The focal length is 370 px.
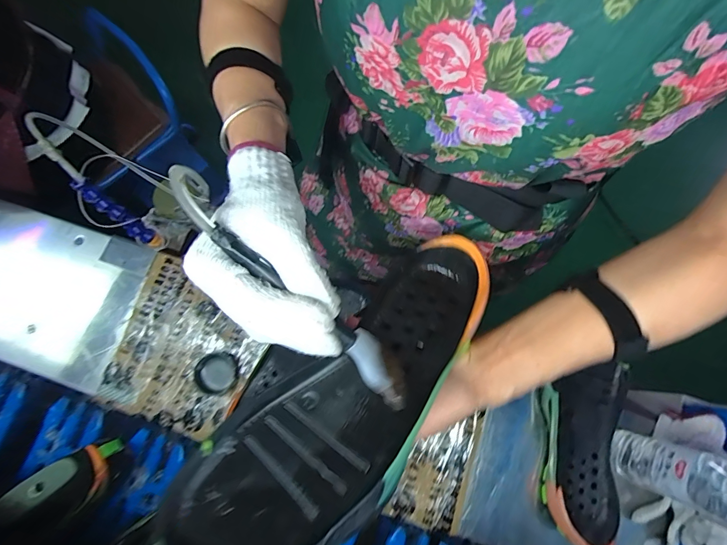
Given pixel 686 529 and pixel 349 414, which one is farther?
pixel 686 529

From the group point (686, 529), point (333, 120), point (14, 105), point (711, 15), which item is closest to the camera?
point (711, 15)

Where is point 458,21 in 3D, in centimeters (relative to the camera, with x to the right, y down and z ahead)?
(4.4, -11.6, 16.8)

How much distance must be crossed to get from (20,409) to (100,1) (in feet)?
2.887

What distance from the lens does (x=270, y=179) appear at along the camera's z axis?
253mm

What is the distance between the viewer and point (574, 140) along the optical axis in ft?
0.641

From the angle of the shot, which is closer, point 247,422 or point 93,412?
point 247,422

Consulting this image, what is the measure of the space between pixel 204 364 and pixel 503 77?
1.769 feet

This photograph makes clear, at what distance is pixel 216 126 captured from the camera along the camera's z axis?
1276mm

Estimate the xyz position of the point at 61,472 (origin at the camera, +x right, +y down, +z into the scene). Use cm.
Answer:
(-36.8, 24.4, 45.0)

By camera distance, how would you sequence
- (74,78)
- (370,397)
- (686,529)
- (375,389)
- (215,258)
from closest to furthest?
(215,258) < (375,389) < (370,397) < (686,529) < (74,78)

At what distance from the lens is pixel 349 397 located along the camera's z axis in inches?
10.87

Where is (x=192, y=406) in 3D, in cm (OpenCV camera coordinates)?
(-25.7, 20.2, 55.3)

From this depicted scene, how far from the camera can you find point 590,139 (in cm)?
19.4

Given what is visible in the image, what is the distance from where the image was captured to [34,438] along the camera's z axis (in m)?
0.590

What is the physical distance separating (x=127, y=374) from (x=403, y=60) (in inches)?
23.55

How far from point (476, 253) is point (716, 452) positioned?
0.461 meters

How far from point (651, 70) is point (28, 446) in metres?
0.867

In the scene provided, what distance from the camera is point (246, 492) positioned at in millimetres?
237

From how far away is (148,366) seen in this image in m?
0.569

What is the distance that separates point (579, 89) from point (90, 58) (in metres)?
1.187

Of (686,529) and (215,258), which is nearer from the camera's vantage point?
(215,258)

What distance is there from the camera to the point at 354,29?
20.5 cm
